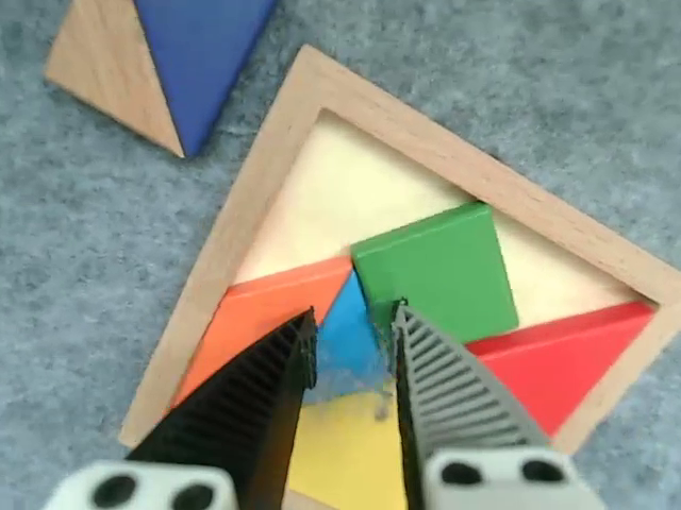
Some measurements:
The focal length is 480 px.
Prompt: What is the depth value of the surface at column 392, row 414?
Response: 5.2 inches.

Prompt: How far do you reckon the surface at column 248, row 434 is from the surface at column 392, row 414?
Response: 2.2 inches.

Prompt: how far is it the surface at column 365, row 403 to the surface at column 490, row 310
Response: 1.7 inches.

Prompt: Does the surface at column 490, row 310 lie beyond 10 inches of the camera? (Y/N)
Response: N.

